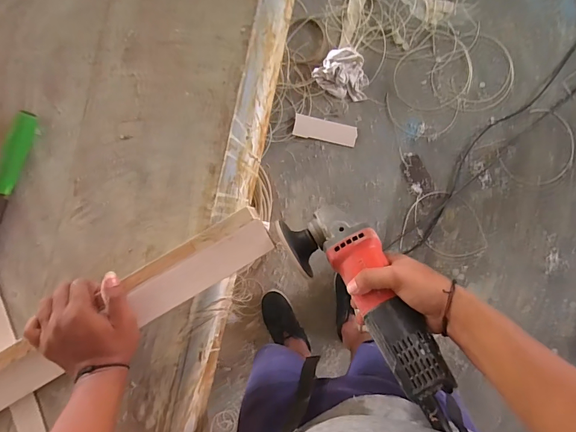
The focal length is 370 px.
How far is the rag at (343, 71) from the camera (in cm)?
130.2
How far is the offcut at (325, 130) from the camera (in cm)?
132.6
